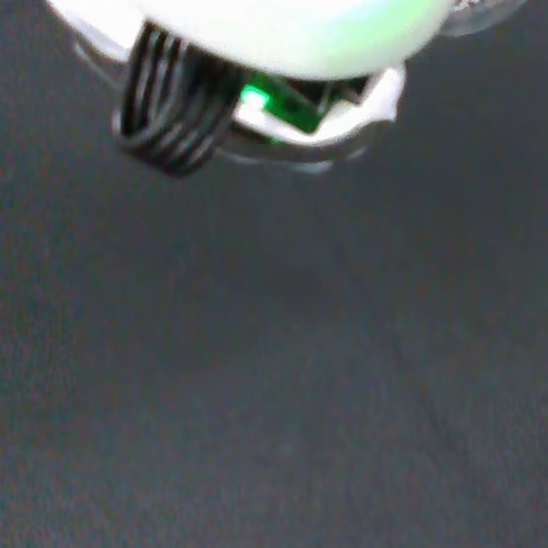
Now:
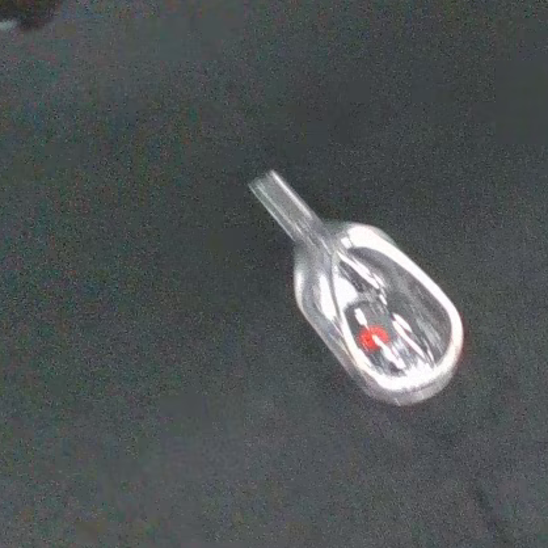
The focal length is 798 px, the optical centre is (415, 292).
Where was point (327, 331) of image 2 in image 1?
moved
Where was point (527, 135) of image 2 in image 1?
out of view
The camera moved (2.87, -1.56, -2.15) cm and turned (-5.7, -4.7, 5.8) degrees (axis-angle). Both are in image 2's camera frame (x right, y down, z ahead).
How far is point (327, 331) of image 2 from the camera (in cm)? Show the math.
Match in image 1: it moved, so can't triangulate
Depth by eye ~ 24.7 cm
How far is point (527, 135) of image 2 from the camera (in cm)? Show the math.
Match in image 1: out of view, so can't triangulate
Depth by eye ~ 31.9 cm
